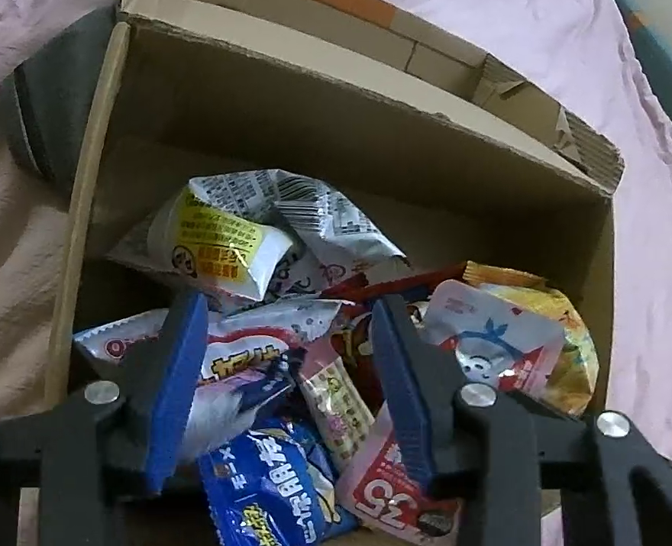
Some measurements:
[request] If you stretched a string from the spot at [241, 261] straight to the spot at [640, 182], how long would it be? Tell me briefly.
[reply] Looks like 31.3 inches.
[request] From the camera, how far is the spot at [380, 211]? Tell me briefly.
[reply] Maybe 11.0 inches.
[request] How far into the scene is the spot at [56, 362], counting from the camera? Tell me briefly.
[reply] 4.2 inches.
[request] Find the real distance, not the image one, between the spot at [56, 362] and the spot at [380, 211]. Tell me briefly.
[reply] Approximately 8.2 inches.
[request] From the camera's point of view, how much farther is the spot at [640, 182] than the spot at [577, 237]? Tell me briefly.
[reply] Looks like 16.5 inches.
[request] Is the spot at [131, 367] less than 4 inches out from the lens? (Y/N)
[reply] Y
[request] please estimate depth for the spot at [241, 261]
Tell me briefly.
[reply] Estimated at 5.6 inches.
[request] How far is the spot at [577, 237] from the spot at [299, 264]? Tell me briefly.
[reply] Around 7.4 inches, point to point.
